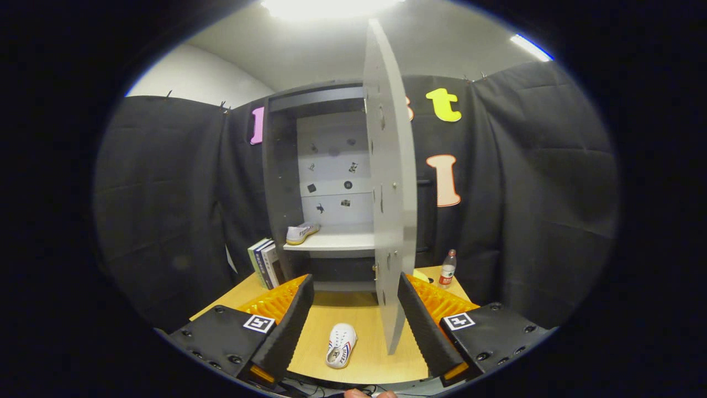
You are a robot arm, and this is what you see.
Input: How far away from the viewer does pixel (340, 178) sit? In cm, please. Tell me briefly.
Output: Pixel (340, 178) has a depth from the camera of 82.2 cm.
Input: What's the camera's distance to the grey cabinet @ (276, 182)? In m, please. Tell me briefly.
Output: From where the picture was taken, the grey cabinet @ (276, 182) is about 0.572 m away.
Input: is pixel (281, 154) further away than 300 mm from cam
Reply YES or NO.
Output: YES.
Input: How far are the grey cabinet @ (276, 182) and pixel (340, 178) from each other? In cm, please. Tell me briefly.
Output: The real-world distance between the grey cabinet @ (276, 182) and pixel (340, 178) is approximately 32.4 cm.
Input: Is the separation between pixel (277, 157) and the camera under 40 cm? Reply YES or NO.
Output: NO.
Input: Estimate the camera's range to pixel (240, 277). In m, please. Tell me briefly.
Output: Pixel (240, 277) appears at a camera distance of 1.005 m.
